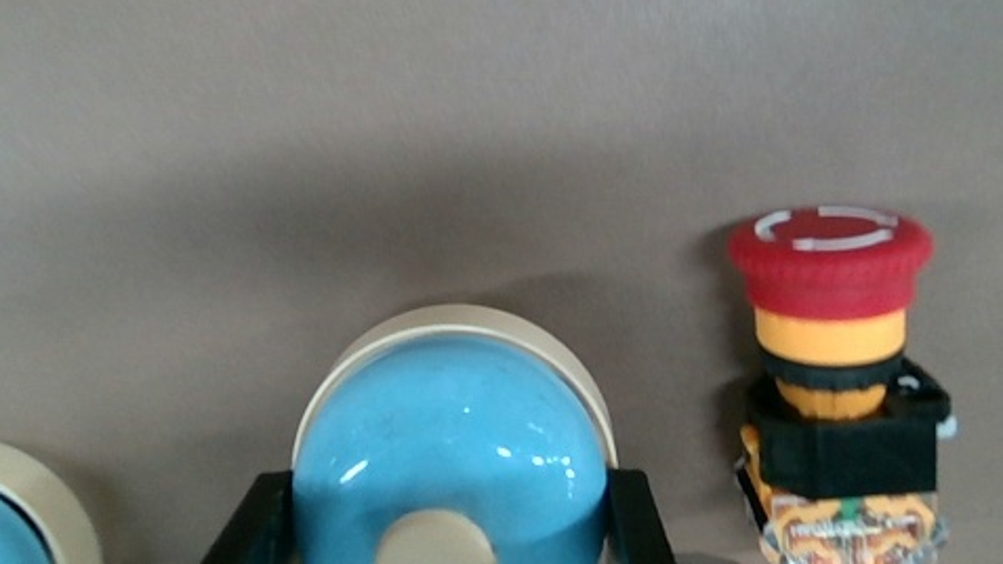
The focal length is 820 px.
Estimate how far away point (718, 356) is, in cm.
18.7
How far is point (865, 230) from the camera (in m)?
0.162
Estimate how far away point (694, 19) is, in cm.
17.5
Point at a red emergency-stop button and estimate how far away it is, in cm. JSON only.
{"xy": [823, 262], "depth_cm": 15.2}
